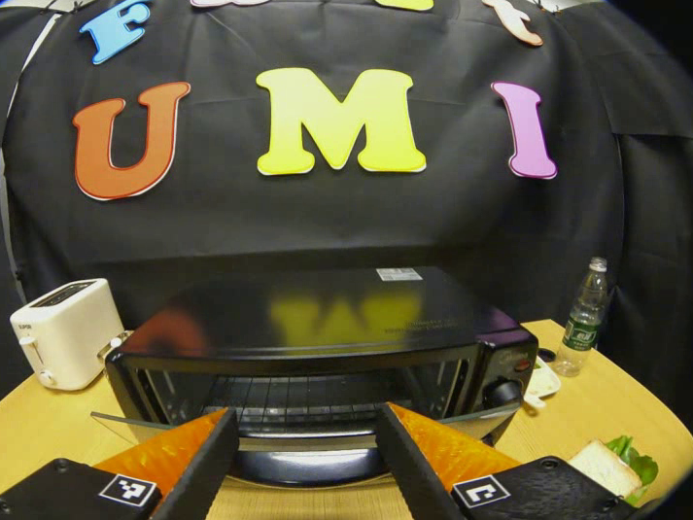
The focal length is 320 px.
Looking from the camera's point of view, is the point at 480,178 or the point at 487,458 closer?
the point at 487,458

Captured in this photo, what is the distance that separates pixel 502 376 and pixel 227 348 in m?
0.18

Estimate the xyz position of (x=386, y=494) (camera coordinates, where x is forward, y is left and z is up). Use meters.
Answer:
(0.206, -0.045, -0.241)

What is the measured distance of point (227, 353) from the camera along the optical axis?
16.5 cm

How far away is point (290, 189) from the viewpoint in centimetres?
52.8

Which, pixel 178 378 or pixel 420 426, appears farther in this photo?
pixel 178 378

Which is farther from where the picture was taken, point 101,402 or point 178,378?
point 101,402

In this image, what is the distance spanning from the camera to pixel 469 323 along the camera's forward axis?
0.679ft

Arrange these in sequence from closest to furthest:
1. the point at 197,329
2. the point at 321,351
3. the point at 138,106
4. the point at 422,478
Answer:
the point at 422,478 → the point at 321,351 → the point at 197,329 → the point at 138,106

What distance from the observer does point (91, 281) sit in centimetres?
41.9

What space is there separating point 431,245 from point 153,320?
1.622 feet

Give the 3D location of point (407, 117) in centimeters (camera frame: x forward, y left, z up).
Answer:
(53.8, -12.4, 31.6)

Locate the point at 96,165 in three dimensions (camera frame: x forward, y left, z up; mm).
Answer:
(456, 499, 241)

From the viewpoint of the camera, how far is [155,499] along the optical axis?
48 mm

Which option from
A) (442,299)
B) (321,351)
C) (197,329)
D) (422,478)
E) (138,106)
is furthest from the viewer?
(138,106)

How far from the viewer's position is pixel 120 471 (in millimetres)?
58

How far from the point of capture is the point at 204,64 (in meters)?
0.47

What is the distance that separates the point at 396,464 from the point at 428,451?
0.069 feet

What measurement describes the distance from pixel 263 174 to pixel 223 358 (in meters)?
0.44

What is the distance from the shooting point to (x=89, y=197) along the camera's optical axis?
0.46 metres

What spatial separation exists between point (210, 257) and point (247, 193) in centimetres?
14.6

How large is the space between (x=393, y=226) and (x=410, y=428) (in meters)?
0.48

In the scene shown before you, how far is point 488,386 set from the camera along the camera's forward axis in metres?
0.18
